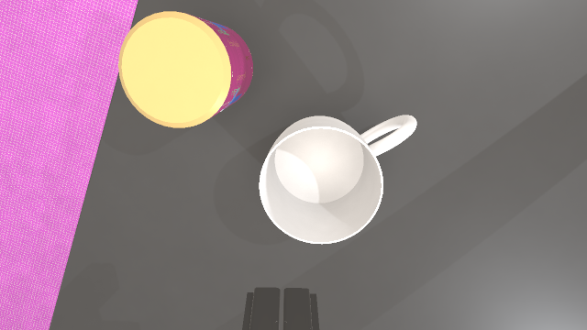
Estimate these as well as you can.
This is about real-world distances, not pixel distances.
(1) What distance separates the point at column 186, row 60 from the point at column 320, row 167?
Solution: 167 millimetres.
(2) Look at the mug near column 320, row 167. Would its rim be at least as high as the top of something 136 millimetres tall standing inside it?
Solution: No.
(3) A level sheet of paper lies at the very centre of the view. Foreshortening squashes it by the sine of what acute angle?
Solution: 74 degrees.
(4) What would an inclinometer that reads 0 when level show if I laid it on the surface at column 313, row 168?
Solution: 0 degrees.
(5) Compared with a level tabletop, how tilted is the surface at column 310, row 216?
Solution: 87 degrees.
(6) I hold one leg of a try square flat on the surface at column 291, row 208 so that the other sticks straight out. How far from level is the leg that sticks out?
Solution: 3 degrees.
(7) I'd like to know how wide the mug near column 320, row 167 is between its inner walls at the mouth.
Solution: 90 millimetres.
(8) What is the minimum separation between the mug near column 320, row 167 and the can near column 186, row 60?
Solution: 46 millimetres.
